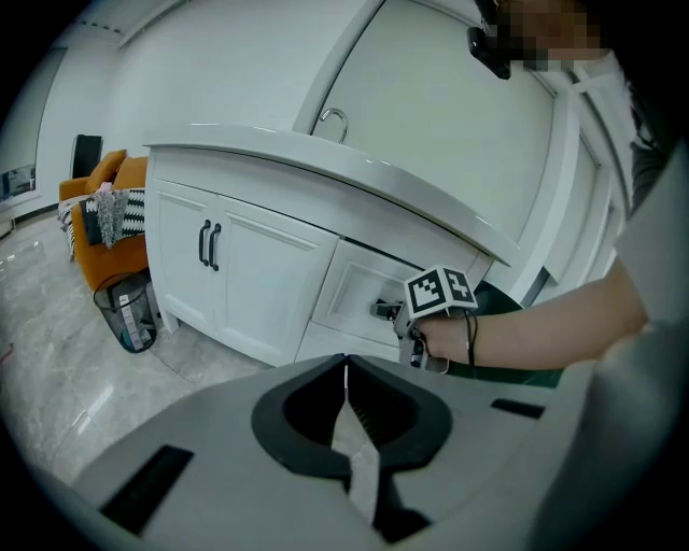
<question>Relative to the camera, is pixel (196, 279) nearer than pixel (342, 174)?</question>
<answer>no</answer>
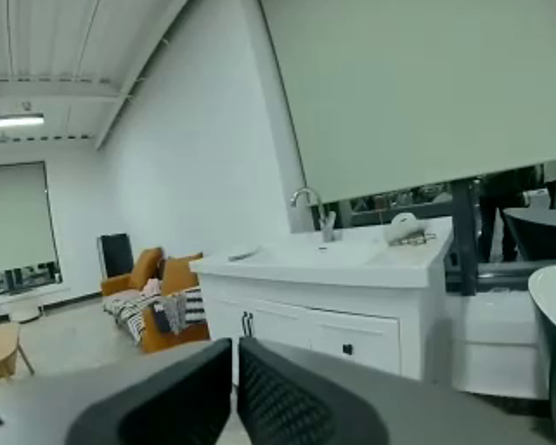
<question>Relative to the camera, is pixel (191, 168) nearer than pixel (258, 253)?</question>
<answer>no</answer>
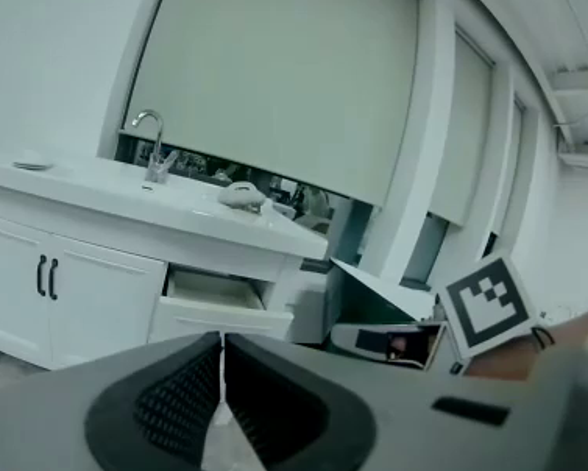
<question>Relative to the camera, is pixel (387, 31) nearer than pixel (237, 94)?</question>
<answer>no</answer>
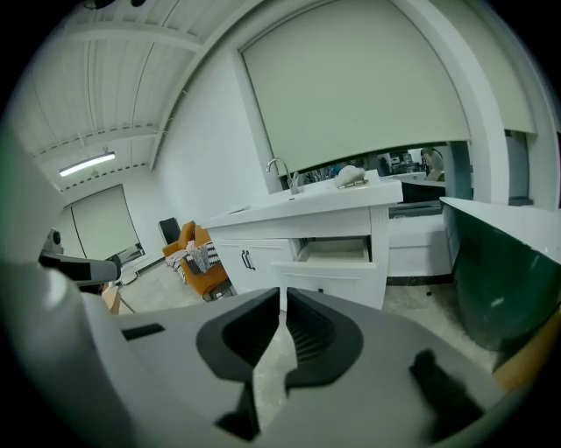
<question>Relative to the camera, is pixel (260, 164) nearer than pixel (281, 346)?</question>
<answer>no</answer>
